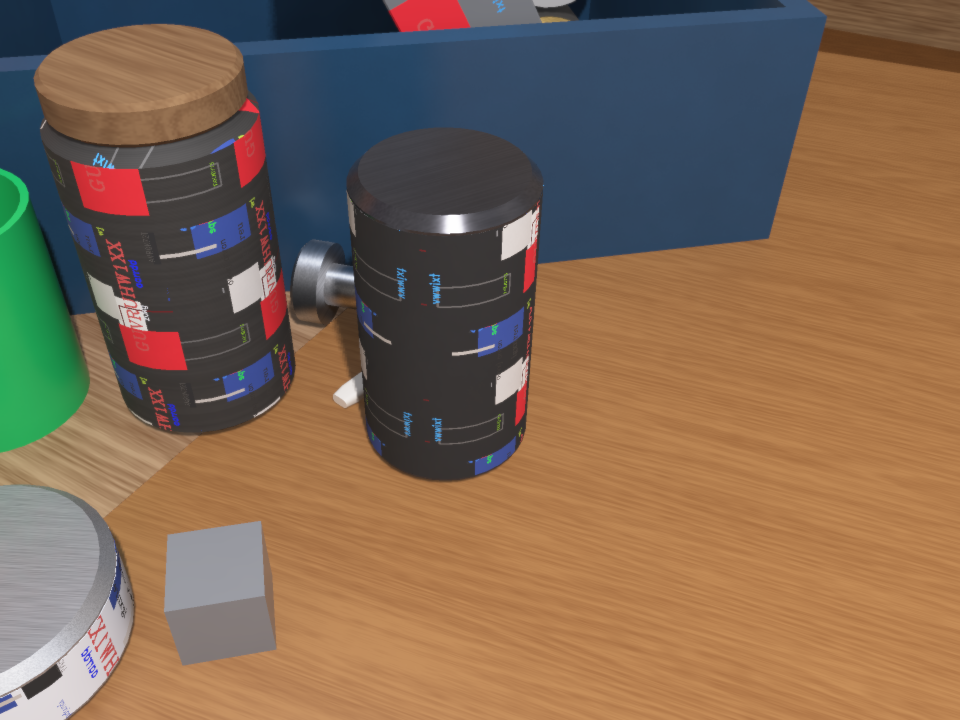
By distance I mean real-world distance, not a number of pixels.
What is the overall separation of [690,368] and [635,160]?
0.349 feet

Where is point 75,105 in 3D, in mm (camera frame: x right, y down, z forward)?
(-126, -79, 294)

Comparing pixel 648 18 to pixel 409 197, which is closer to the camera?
pixel 409 197

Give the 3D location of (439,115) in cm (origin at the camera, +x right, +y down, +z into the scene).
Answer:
(-1.8, -10.8, 41.9)

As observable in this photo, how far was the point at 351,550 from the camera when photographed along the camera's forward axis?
34.6 cm

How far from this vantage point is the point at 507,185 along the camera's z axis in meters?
0.307

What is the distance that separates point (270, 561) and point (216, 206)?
0.418 feet

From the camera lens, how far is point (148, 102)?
29.4cm

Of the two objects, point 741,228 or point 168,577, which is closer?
point 168,577

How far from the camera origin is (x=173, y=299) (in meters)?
0.337

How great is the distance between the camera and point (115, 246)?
1.060 feet

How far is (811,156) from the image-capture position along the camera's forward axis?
57.6 centimetres

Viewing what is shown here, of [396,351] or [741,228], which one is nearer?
[396,351]

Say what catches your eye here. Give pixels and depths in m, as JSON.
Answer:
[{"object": "cube", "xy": [219, 593], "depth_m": 0.295}, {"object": "jar", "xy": [171, 220], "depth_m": 0.317}]

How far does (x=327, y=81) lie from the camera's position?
15.65 inches

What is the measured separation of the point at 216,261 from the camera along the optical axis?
0.334 m

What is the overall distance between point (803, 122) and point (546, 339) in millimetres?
286

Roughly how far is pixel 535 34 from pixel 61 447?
261 millimetres
